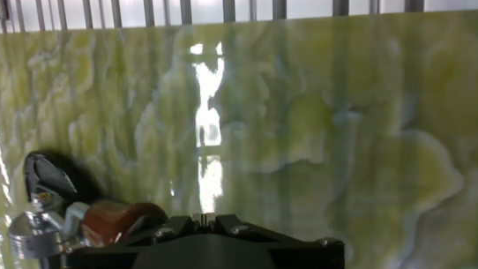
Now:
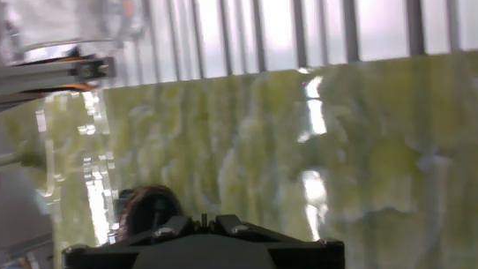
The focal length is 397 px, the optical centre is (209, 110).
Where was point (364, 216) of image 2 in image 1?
[280, 168]
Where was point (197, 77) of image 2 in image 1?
[113, 25]
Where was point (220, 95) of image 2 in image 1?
[139, 47]
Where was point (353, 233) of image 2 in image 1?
[268, 183]
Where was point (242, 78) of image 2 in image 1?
[165, 29]
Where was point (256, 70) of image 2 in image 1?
[179, 22]
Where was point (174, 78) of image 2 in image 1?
[84, 26]
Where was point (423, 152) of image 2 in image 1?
[339, 108]
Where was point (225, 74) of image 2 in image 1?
[145, 24]
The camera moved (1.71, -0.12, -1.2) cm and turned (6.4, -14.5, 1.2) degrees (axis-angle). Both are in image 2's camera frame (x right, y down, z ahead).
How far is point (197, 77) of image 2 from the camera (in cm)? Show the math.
Same point in image 1: (113, 25)
Lens distortion: small
With the camera's turn undone = (113, 25) rotated by (-6.4, 14.5, -1.2) degrees = (215, 73)
Parallax in x = 215 − 197 = 18 px
Pixels from centre = 215 − 209 = 6 px
Depth = (focal length × move right − pixels from centre × move ahead) ÷ parallax = (397 × 1.71 − 6 × (-1.2)) ÷ 18 = (678.87 − (-7.2)) ÷ 18 = 686.07 ÷ 18 = 38.1 cm
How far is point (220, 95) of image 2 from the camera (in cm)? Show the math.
Same point in image 1: (139, 47)
Lens distortion: small
With the camera's turn undone = (139, 47) rotated by (-6.4, 14.5, -1.2) degrees = (240, 93)
Parallax in x = 240 − 220 = 20 px
Pixels from centre = 240 − 209 = 31 px
Depth = (focal length × move right − pixels from centre × move ahead) ÷ parallax = (397 × 1.71 − 31 × (-1.2)) ÷ 20 = (678.87 − (-37.2)) ÷ 20 = 716.07 ÷ 20 = 35.8 cm
